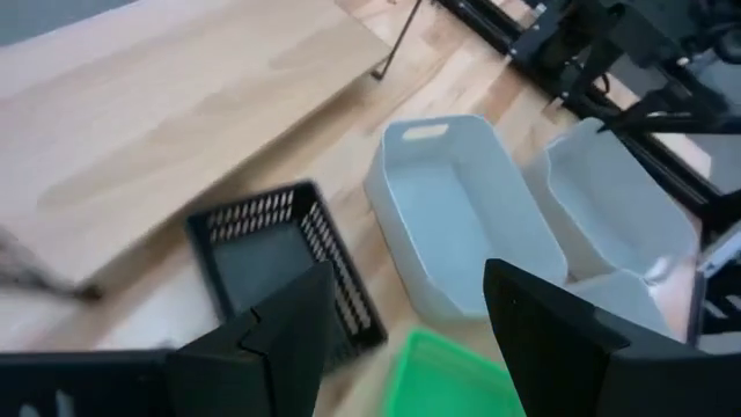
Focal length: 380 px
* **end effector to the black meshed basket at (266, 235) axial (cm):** 22.5
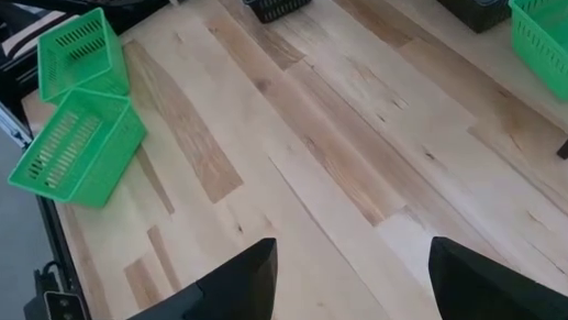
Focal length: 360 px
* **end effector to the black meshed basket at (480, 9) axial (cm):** 38.3
